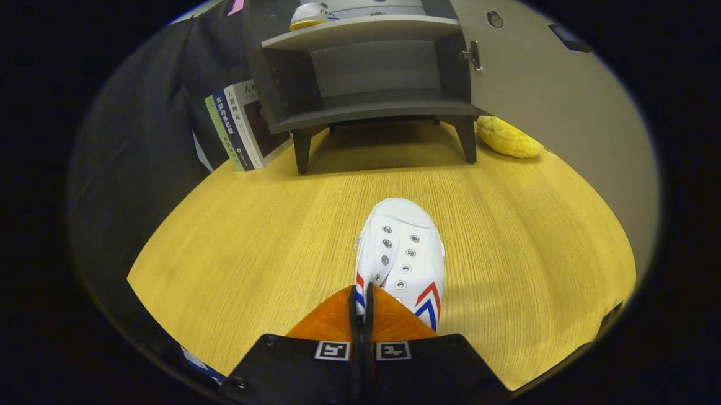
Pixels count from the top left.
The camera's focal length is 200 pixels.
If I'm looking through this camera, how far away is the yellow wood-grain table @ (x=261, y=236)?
Roughly 25.4 centimetres.
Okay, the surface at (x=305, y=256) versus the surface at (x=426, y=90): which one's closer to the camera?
The surface at (x=305, y=256).
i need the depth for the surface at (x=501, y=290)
Roughly 15.1 centimetres.
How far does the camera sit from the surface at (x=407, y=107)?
Roughly 25.5 centimetres.
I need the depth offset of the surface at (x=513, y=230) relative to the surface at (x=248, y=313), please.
Roughly 3.7 centimetres.
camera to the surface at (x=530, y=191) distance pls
Roughly 23.9 centimetres.
